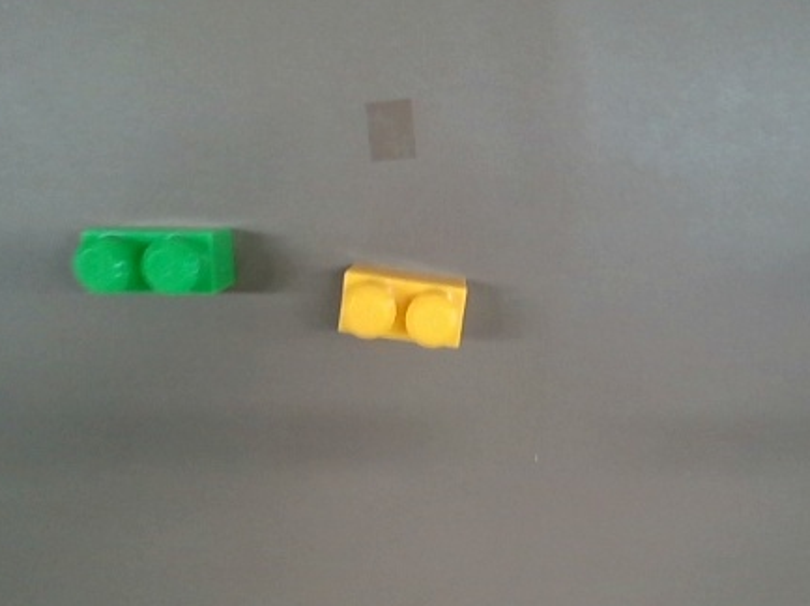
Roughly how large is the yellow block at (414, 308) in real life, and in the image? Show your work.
Actual size: about 5.9 cm
Opposite edges: (343, 299), (463, 315)
Size in the image = sqrt((463 - 343)^2 + (315 - 299)^2) = 121 px
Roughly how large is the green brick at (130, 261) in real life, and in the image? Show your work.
Actual size: about 7.4 cm
Opposite edges: (73, 261), (232, 261)
Size in the image = 232 - 73 = 159 px
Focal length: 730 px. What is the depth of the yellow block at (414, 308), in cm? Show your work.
Distance from the camera = focal length * actual size / size in the image = 730 * 5.9 / 121 = 35.6 cm
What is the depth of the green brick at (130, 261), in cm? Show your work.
Distance from the camera = focal length * actual size / size in the image = 730 * 7.4 / 159 = 34.0 cm
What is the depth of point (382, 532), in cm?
43.7
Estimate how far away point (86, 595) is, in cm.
43.6
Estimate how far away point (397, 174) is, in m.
0.38
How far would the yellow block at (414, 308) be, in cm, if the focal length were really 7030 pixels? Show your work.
Distance from the camera = focal length * actual size / size in the image = 7030 * 5.9 / 121 = 342.8 cm
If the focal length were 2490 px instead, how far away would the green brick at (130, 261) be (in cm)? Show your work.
Distance from the camera = focal length * actual size / size in the image = 2490 * 7.4 / 159 = 115.9 cm
